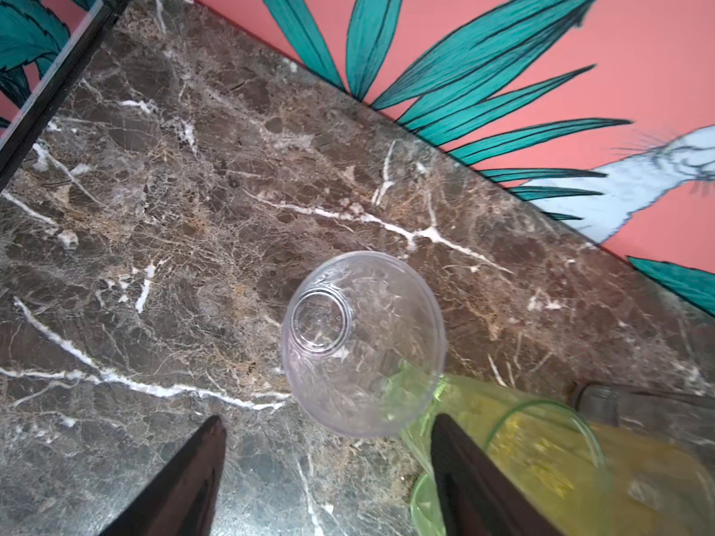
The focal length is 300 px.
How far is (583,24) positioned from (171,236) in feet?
1.102

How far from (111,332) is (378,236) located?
0.815 ft

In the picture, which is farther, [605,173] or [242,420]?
[605,173]

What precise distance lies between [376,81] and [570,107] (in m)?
0.168

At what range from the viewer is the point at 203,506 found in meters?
0.078

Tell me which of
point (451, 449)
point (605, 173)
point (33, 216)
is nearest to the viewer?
point (451, 449)

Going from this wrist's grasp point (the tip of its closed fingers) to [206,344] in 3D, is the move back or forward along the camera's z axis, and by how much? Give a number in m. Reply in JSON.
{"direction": "forward", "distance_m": 0.155}

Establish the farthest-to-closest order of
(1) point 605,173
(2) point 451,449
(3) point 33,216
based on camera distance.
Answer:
(1) point 605,173 → (3) point 33,216 → (2) point 451,449

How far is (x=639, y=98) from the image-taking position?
0.241 meters

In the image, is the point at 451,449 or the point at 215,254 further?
the point at 215,254

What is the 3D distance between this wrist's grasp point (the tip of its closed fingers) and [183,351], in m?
0.204

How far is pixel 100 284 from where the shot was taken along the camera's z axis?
0.228 meters

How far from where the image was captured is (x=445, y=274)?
0.326 m

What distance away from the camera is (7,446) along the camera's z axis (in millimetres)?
201

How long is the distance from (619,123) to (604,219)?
13.8 cm

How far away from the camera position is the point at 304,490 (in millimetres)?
265

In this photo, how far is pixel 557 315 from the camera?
36.5 centimetres

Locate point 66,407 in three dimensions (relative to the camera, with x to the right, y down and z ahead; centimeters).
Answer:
(-22.8, 10.2, 21.5)

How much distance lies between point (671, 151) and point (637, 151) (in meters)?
0.020

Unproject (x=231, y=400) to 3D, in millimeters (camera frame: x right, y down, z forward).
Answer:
(-110, 106, 252)

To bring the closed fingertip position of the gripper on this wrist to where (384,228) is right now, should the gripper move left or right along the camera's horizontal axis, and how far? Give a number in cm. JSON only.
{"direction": "right", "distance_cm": 3.7}

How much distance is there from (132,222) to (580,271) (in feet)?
1.551

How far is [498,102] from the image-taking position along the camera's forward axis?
0.278m

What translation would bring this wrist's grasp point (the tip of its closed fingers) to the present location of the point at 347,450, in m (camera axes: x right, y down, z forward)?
(0.001, 0.107, 0.185)

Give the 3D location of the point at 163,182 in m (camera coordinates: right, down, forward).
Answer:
(-0.174, -0.072, 0.250)

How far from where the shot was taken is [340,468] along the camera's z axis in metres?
0.276

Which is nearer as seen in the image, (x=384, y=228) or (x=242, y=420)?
(x=242, y=420)
